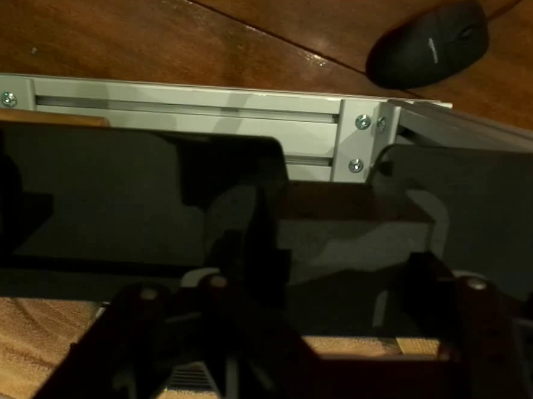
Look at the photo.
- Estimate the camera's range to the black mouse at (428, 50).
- 39.1 centimetres.
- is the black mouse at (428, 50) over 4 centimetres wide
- Yep.
